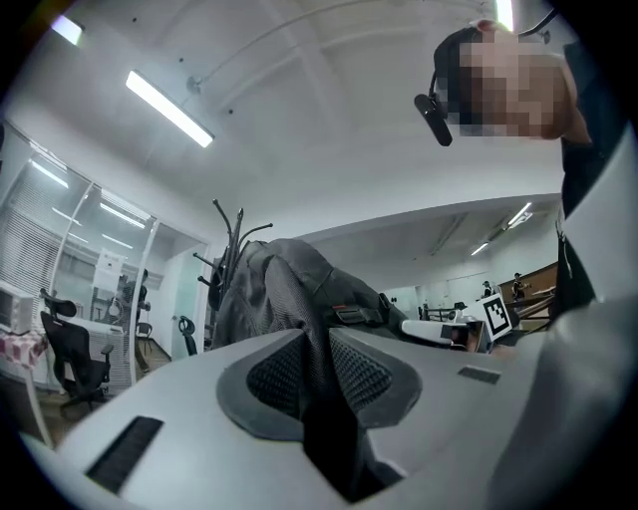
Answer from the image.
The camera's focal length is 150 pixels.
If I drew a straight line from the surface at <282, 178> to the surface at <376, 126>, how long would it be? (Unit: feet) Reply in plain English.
Straight-line distance, the surface at <282, 178> to the surface at <376, 126>: 5.5 feet.
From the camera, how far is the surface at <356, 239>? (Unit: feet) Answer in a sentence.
From the look of it, the surface at <356, 239> is 12.9 feet from the camera.
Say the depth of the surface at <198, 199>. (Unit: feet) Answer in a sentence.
Along the camera's viewing axis, the surface at <198, 199> is 7.0 feet out.
